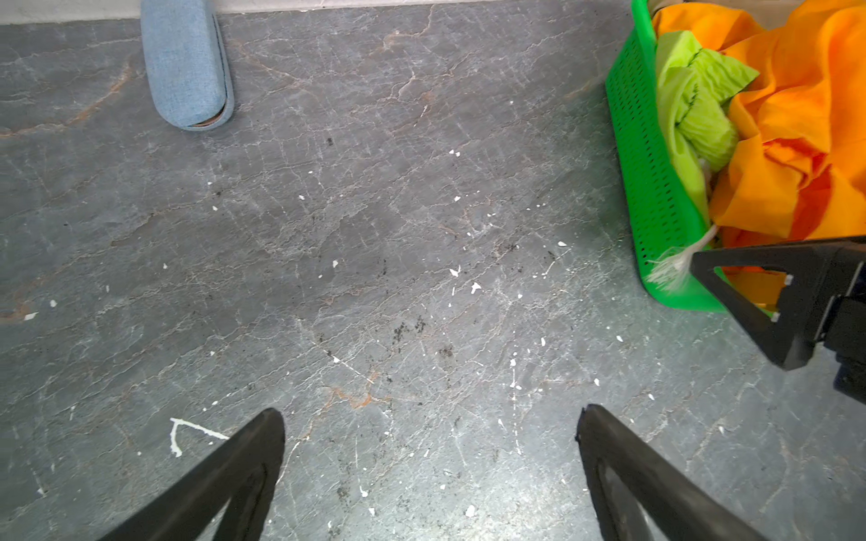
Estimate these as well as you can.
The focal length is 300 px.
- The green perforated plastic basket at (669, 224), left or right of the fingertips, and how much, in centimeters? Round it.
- 22 cm right.
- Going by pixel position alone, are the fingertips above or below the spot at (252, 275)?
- Below.
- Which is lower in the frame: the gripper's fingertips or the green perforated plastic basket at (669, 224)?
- The gripper's fingertips.
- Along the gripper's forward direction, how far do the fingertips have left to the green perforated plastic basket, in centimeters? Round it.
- Roughly 20 cm.
